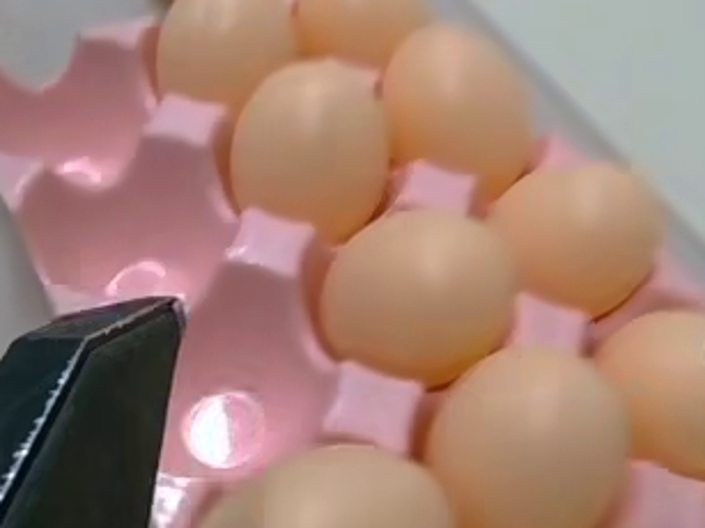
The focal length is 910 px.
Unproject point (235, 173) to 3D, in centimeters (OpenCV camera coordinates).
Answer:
(-2.8, -2.2, 22.5)

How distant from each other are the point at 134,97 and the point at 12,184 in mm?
52

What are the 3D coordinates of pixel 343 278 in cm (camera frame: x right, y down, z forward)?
(-0.2, 0.3, 20.0)

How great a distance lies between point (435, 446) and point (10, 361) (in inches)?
4.68

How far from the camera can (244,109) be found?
0.245m

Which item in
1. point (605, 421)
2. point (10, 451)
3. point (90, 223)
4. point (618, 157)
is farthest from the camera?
point (618, 157)

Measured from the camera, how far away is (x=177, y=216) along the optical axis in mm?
229

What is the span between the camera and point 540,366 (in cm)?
18.0

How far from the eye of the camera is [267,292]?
20.4cm

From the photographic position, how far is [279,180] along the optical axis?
21.8 cm

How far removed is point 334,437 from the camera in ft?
0.597

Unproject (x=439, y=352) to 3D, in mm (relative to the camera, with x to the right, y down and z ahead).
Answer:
(18, 19, 190)

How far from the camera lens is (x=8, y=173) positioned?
0.218 meters

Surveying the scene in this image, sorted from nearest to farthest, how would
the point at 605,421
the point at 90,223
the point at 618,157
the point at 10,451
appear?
1. the point at 10,451
2. the point at 605,421
3. the point at 90,223
4. the point at 618,157

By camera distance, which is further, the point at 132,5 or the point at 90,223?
the point at 132,5

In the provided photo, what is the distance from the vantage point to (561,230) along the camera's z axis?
21.2cm

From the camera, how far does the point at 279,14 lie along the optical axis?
25.6 cm

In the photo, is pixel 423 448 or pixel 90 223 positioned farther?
pixel 90 223

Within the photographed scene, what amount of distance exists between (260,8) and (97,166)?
2.46 inches

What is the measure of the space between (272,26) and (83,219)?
74 millimetres

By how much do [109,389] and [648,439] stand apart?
0.140m

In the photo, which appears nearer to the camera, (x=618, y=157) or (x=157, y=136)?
(x=157, y=136)
